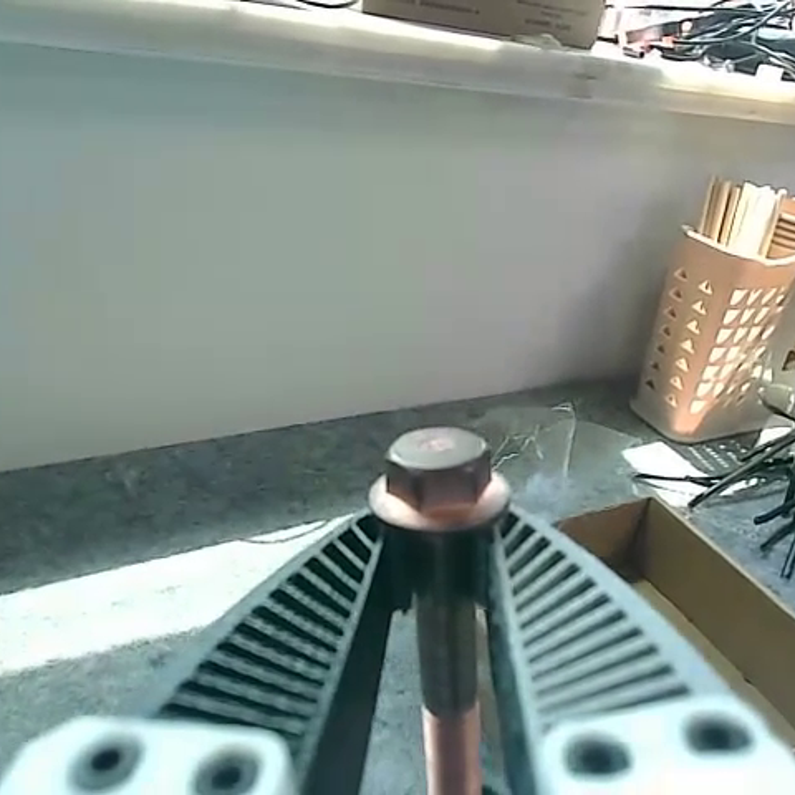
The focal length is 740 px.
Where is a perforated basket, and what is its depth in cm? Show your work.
Location: (722, 302)
Endpoints: (690, 442), (739, 258)
Apparent size = √((739 - 690)² + (442 - 258)²) = 190 px
Physical size ≈ 15.5 cm
Distance from the camera = focal length × physical size / apparent size = 740 × 15.5 / 190 = 60.4 cm
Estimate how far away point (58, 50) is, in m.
0.372
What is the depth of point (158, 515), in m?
0.437
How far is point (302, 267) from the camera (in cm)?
49.2
